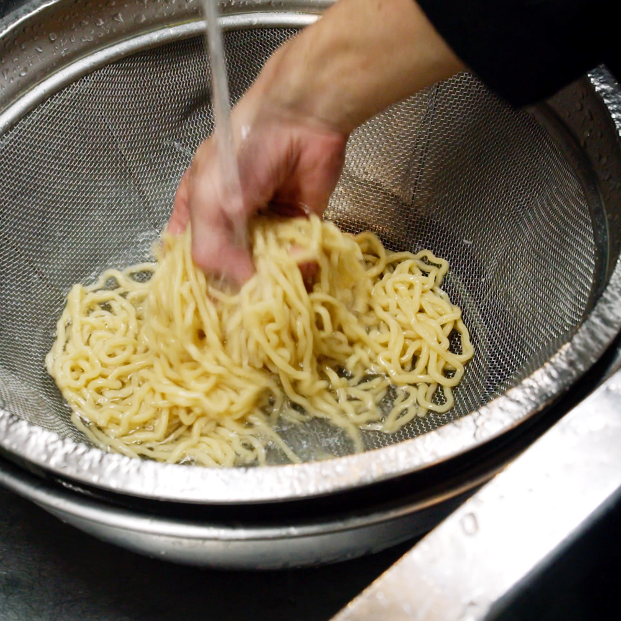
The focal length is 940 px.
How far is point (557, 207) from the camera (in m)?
0.570
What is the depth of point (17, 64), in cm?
58.7
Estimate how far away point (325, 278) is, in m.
0.569
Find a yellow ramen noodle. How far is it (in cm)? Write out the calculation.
Position in the image: (257, 347)
Edges: (49, 372), (459, 319)
Size in pixels = √((459 - 49)² + (372 - 319)²) = 413 px
True size ≈ 25.0 cm
Depth = focal length · true size / size in pixels = 940 · 25.0 / 413 = 56.9 cm
